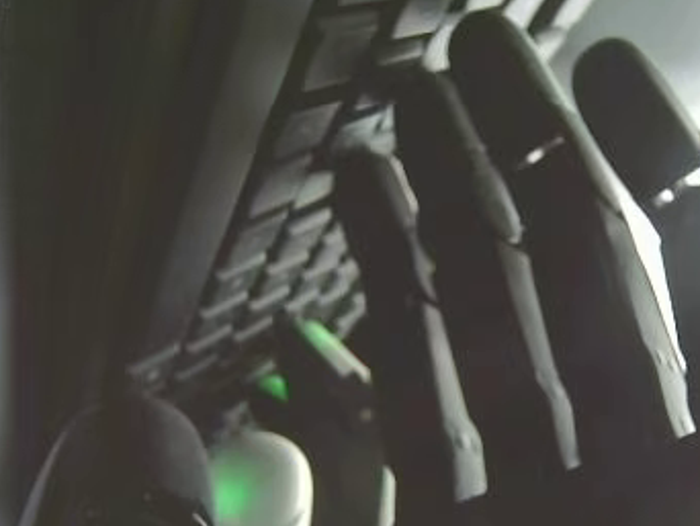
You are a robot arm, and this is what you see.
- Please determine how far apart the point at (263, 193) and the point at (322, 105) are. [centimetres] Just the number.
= 2.6
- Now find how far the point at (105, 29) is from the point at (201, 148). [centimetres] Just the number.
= 2.5
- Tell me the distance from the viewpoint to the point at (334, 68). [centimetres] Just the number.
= 14.5
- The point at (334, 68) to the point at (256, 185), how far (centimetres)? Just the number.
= 3.3
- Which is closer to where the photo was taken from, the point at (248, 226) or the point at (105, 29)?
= point at (105, 29)
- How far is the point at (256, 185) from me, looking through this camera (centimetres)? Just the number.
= 16.2
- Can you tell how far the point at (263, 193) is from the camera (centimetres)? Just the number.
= 16.6
